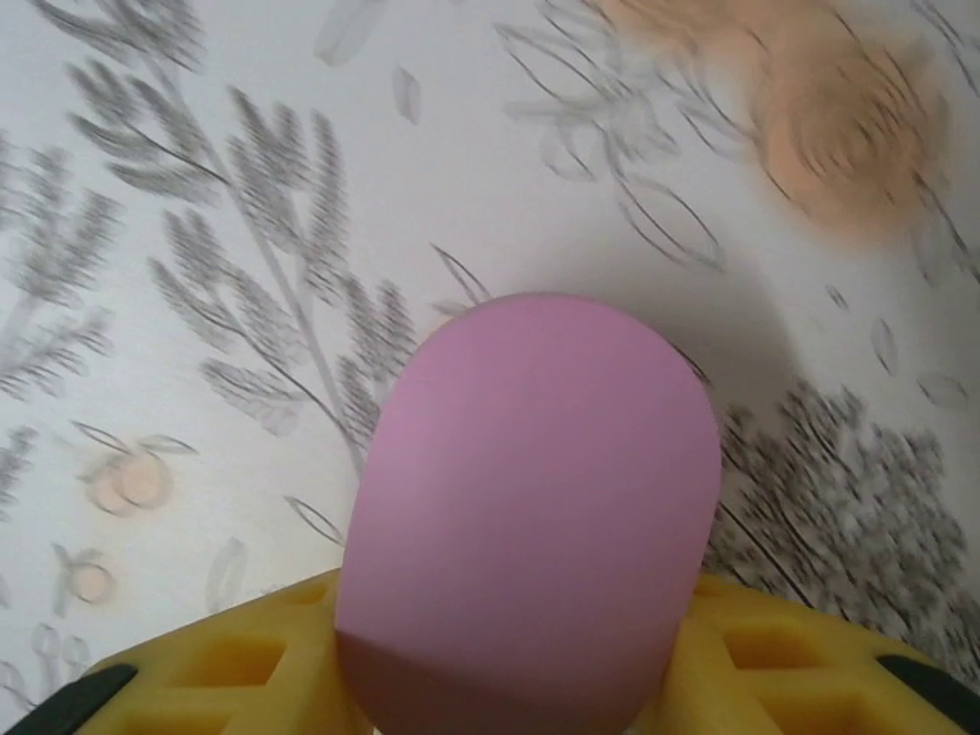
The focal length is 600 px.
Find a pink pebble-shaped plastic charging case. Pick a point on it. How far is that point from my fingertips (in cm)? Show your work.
Where the fingertips would meet: at (502, 594), depth ≈ 9.3 cm
Pink pebble-shaped plastic charging case: at (542, 481), depth ≈ 6.8 cm
Ahead = object depth - fingertip depth = 6.8 - 9.3 = -2.5 cm
Right of the fingertips ≈ 0.4 cm
Down from the fingertips ≈ -2.3 cm
Distance = √(ahead² + right² + down²) = √((-2.5)² + 0.4² + (-2.3)²) = 3.4 cm
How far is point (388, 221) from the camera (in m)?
0.095
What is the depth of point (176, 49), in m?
0.093
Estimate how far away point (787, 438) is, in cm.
9.8
